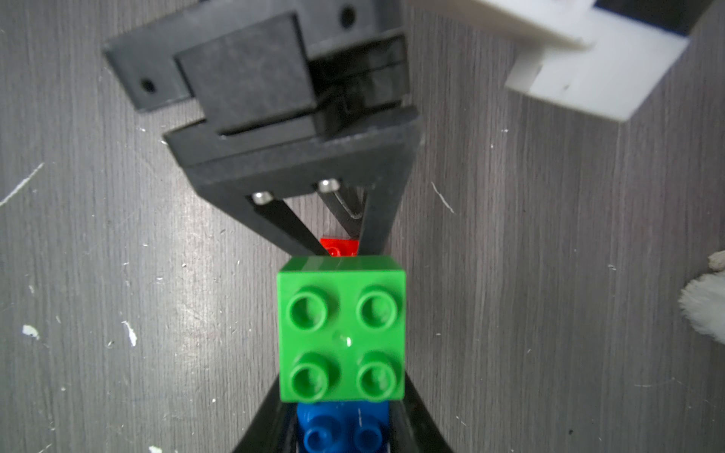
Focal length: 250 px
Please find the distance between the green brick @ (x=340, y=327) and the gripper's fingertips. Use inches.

1.5

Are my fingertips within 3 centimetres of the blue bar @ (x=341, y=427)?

Yes.

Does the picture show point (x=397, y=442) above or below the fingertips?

Below.

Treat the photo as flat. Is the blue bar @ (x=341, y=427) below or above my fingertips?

Below.

